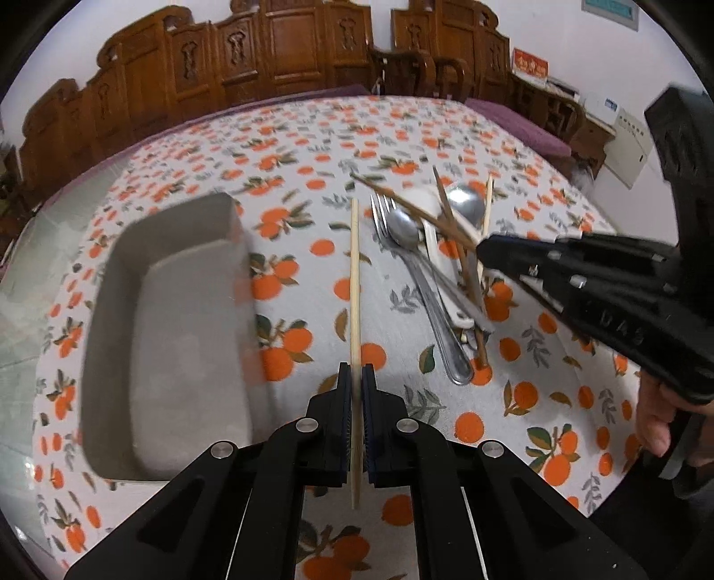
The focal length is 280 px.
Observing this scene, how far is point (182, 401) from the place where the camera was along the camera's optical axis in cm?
15.3

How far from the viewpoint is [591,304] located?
7.3cm

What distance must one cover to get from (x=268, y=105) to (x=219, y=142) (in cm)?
66.5

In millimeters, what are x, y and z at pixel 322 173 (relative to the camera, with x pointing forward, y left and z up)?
(302, 41, 157)

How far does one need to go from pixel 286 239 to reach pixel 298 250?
0.020 m

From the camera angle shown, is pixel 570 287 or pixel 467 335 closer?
pixel 570 287

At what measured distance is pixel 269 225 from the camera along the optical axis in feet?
0.814

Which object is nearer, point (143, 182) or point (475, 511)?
point (475, 511)

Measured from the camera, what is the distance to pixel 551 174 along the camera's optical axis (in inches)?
14.39

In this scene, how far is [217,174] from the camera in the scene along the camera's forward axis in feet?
1.018

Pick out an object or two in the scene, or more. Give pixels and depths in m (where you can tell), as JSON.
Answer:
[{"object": "small steel spoon", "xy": [404, 227], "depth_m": 0.230}, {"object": "red sign", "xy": [530, 68]}, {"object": "pale wooden chopstick", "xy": [355, 285]}]

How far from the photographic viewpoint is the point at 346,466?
0.229 feet

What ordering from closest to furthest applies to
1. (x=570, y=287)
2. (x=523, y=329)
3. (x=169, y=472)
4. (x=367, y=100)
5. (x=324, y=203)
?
1. (x=570, y=287)
2. (x=169, y=472)
3. (x=523, y=329)
4. (x=324, y=203)
5. (x=367, y=100)

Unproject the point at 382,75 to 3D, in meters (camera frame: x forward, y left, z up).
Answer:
(0.809, -0.101, 0.910)

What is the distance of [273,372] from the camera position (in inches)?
6.72

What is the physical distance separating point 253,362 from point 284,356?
3.3 cm

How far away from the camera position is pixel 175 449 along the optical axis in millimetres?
134

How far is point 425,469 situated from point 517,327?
173 mm
